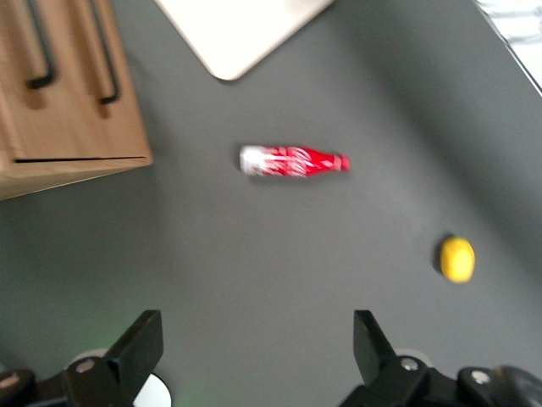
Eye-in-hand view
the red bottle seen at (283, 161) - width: 5.3 centimetres.
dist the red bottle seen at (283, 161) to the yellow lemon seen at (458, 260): 37.0 centimetres.
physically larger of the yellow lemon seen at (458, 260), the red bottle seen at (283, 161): The red bottle.
